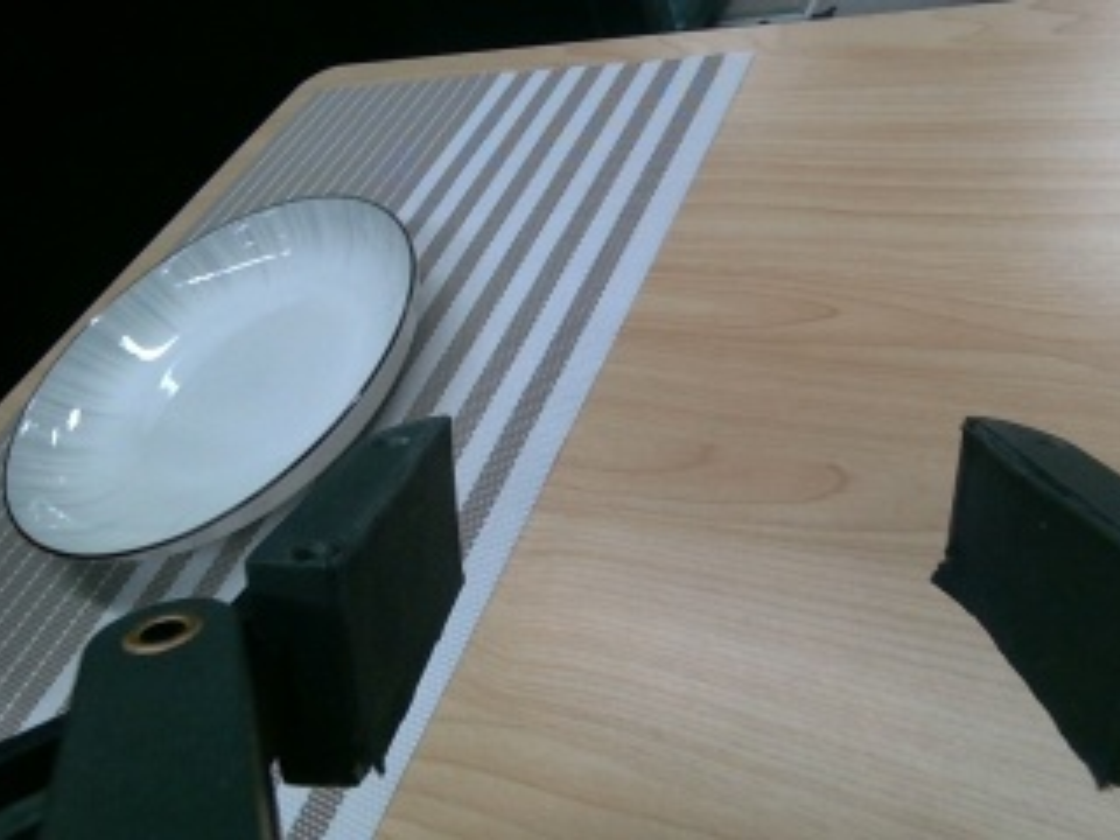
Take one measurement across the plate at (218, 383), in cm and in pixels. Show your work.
Physical span ~ 17.1 cm
Opposite edges: (21, 533), (407, 243)
Span in the image = sqrt((407 - 21)**2 + (533 - 243)**2) = 483 px
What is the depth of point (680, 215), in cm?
30.8
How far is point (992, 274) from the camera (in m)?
0.24
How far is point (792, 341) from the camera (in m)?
0.25
